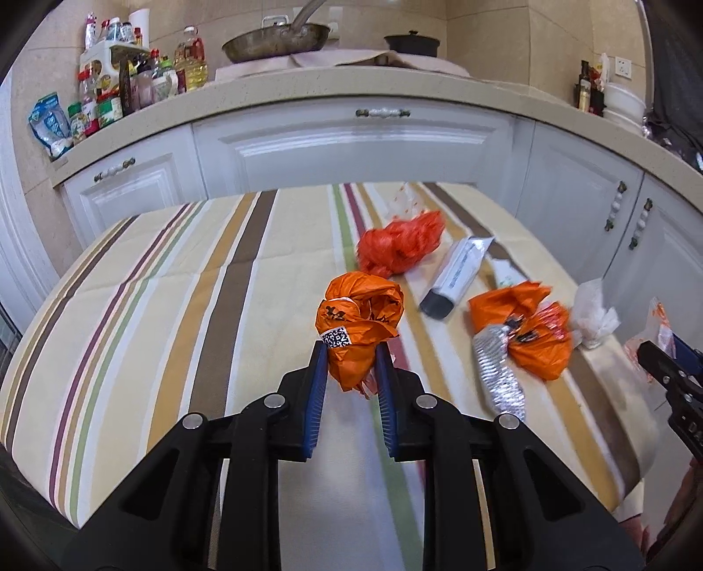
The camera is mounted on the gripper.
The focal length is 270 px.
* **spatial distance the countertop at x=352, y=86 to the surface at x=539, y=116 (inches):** 18.9
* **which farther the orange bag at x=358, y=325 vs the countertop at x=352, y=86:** countertop
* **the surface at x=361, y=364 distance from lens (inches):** 4.4
